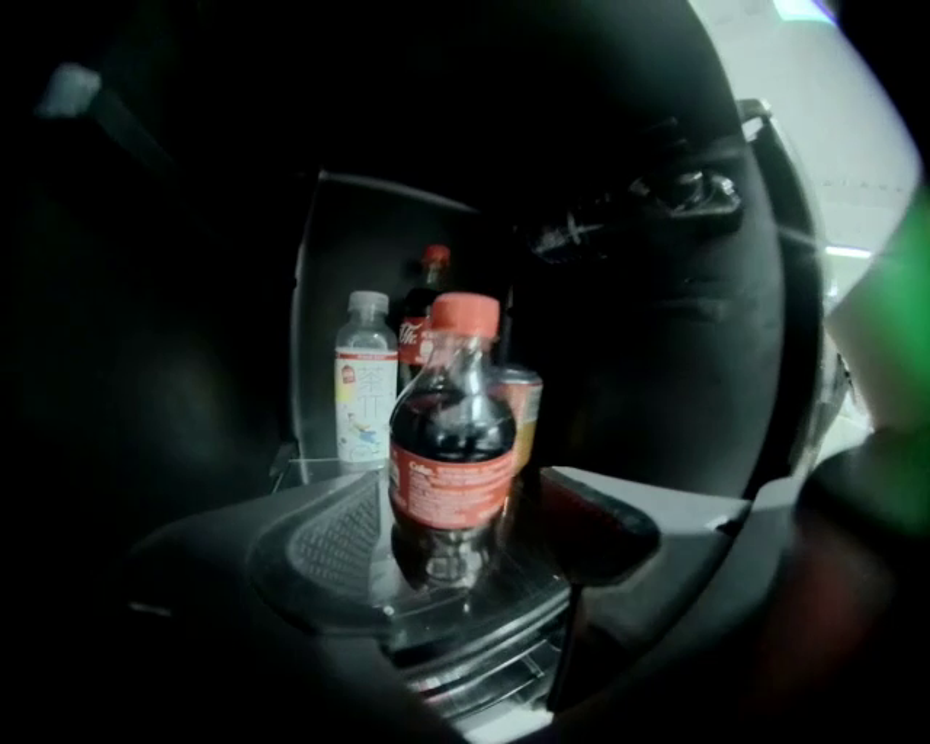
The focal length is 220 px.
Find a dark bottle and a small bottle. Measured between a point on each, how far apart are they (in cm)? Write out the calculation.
Dark bottle: at (414, 342), depth ~ 21.0 cm
Small bottle: at (366, 345), depth ~ 19.7 cm
Offset in the image plane ~ 4.4 cm
Depth offset = 21.0 - 19.7 = 1.3 cm
Total distance = sqrt(offset in the image plane**2 + depth offset**2) = sqrt(4.4**2 + 1.3**2) = 4.6 cm
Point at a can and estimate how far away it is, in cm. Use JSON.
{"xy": [518, 384], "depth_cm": 21.4}
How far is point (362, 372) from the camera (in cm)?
19.3
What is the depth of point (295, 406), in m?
0.213
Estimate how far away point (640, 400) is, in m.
0.163
